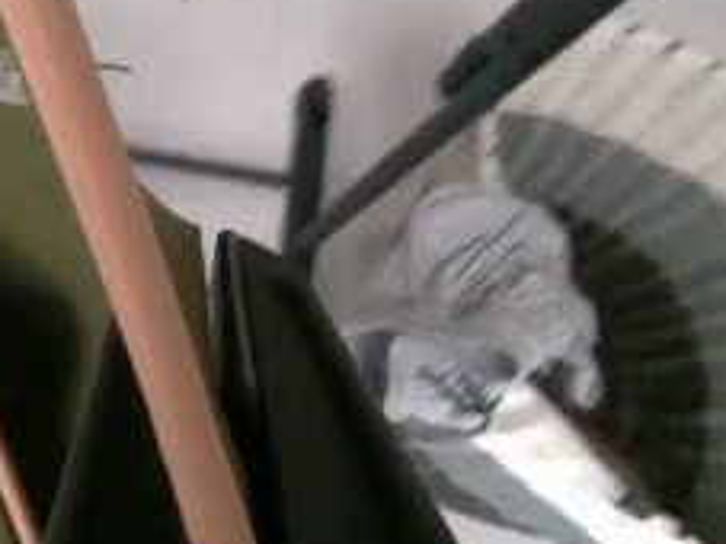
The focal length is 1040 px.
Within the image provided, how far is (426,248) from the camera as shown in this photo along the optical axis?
2.520 ft

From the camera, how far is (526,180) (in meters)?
1.095

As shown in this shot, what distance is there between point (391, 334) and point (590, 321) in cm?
13.0

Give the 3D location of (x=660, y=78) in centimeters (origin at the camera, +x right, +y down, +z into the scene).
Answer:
(22.4, -15.2, 88.5)

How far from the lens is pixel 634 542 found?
0.856 metres

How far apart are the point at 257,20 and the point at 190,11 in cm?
8.2

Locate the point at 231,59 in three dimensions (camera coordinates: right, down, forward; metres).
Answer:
(-0.158, -0.253, 1.224)

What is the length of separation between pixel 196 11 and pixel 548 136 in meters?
0.458

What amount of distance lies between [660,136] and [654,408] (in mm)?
349

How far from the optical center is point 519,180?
1097 mm

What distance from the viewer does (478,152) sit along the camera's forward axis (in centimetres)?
79.4

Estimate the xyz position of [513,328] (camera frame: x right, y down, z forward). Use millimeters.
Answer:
(89, 34, 684)

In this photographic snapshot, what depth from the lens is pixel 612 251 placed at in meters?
1.151

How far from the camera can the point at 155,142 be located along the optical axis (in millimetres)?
1175

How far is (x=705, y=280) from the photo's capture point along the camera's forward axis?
43.18 inches

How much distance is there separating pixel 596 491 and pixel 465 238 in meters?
0.210

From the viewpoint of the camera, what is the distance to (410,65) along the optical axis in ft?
4.256
